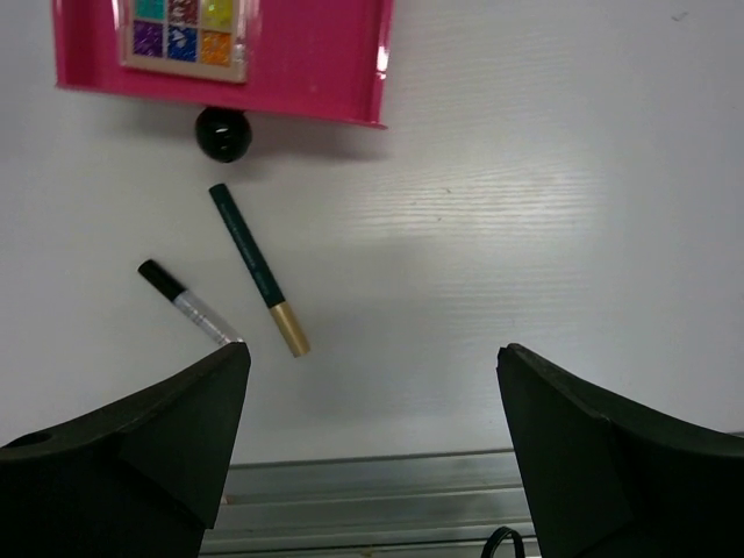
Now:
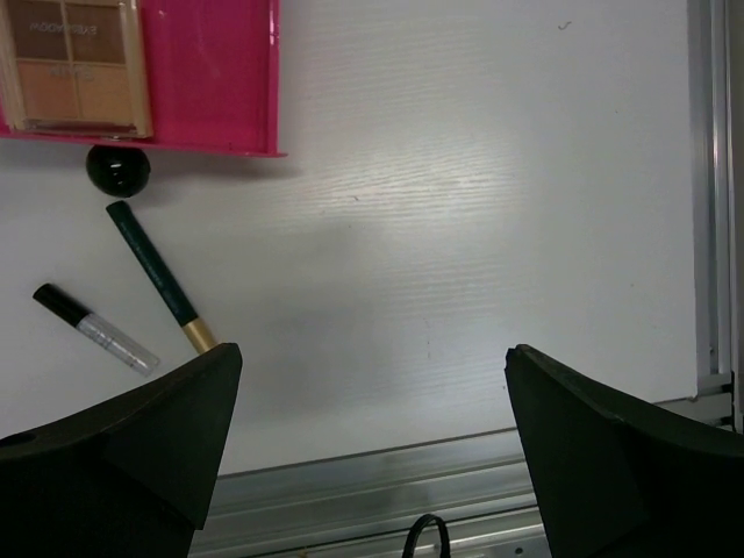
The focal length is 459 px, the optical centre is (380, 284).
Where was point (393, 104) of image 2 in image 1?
[491, 97]
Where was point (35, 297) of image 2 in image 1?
[139, 271]
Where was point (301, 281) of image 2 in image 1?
[387, 271]
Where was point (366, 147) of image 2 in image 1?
[461, 139]
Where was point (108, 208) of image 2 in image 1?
[211, 190]
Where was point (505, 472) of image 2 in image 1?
hidden
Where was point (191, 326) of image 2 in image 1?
[278, 308]
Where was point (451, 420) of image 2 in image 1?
hidden
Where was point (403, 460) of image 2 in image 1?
[478, 466]
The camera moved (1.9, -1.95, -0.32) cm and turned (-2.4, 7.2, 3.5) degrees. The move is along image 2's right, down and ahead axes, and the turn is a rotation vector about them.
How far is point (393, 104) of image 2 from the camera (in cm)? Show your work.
Same point in image 1: (491, 97)
Lens distortion: small
With the camera's turn undone = (491, 97) rotated by (2.4, -7.2, -3.5) degrees = (421, 74)
Disparity in y = 74 - 104 = -30 px
Pixels from centre = 74 - 284 = -210 px
Depth = (focal length * move down - pixels from centre * move ahead) / disparity = (459 * (-1.95) - (-210) * (-0.32)) / (-30) = (-895.05 - 67.2) / (-30) = -962.25 / (-30) = 32.1 cm
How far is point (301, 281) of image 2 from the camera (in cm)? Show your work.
Same point in image 1: (387, 271)
Lens distortion: small
With the camera's turn undone = (387, 271) rotated by (2.4, -7.2, -3.5) degrees = (328, 253)
Disparity in y = 253 - 281 = -28 px
Pixels from centre = 253 - 284 = -31 px
Depth = (focal length * move down - pixels from centre * move ahead) / disparity = (459 * (-1.95) - (-31) * (-0.32)) / (-28) = (-895.05 - 9.92) / (-28) = -904.97 / (-28) = 32.3 cm
